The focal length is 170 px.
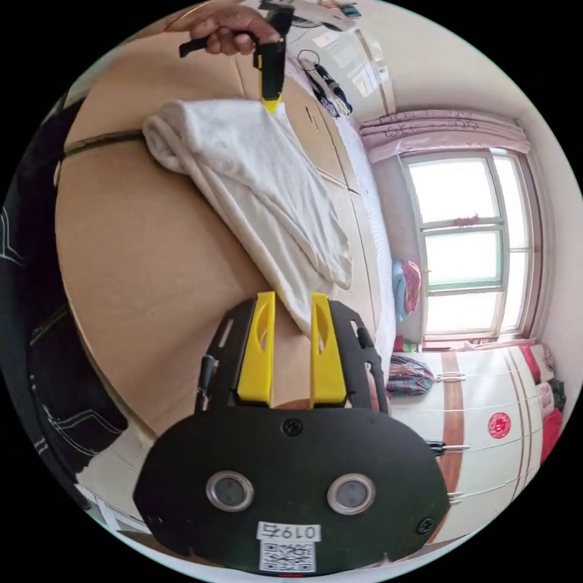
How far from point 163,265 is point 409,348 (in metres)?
4.070

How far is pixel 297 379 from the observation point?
1.152 ft

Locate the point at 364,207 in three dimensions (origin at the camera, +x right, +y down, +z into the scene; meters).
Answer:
(0.511, -0.645, 1.060)

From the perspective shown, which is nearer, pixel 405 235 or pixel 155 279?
pixel 155 279

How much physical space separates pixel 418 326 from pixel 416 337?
30.1 cm

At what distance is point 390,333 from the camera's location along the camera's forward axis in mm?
1908

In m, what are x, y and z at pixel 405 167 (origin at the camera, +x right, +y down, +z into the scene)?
(2.163, -2.486, 2.270)

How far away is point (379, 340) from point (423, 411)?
1.925m

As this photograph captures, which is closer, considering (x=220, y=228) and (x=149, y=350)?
(x=149, y=350)

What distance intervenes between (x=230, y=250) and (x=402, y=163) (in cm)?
380.3

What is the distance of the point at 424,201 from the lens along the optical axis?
2.443 m

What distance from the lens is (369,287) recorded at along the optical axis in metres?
0.925

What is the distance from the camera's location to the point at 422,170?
7.201 ft

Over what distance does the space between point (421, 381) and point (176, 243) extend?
3.205 m

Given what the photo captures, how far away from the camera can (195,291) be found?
0.649 feet

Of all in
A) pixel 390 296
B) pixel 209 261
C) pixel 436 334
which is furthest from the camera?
pixel 436 334

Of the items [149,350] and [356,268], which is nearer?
[149,350]

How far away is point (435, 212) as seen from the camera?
7.910 feet

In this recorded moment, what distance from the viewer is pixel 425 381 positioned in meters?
2.060

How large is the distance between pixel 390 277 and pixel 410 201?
153.8cm

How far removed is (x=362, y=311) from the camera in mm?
789

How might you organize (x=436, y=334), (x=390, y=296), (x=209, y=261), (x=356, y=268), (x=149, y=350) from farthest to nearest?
(x=436, y=334)
(x=390, y=296)
(x=356, y=268)
(x=209, y=261)
(x=149, y=350)

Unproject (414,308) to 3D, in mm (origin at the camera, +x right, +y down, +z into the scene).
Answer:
(2099, 188, 2518)
